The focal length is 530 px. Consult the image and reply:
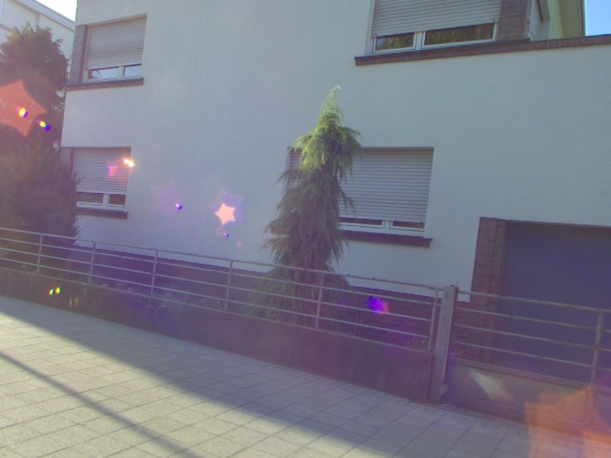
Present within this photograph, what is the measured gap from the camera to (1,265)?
35.0 feet

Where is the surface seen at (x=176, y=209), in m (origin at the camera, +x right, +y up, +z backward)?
(-2.87, 0.41, -11.70)

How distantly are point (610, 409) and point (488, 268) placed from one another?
11.3 feet

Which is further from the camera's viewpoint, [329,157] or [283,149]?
[283,149]

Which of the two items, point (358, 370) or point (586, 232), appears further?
point (586, 232)

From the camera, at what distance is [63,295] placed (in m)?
8.72

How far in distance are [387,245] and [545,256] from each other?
2.47m

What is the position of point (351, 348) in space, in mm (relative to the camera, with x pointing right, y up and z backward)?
(525, -1347, -6171)

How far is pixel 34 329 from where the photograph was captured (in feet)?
23.1

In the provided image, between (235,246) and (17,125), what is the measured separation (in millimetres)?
11687

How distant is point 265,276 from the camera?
853 cm

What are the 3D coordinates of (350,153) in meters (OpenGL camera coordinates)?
(0.66, 1.09, -8.17)

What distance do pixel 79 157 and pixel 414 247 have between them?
30.1 ft

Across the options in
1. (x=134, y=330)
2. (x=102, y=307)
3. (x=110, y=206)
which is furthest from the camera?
(x=110, y=206)

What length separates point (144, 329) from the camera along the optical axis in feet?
25.4

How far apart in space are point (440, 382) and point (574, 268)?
3662 millimetres

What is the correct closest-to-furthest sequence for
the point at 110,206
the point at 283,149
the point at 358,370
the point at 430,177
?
the point at 358,370, the point at 430,177, the point at 283,149, the point at 110,206

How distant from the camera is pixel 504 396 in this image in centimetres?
566

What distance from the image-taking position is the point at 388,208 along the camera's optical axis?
9564mm

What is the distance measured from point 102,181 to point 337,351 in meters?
9.17

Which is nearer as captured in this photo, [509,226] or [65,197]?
[509,226]

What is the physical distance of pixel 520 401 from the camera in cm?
558

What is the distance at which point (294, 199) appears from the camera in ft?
26.3
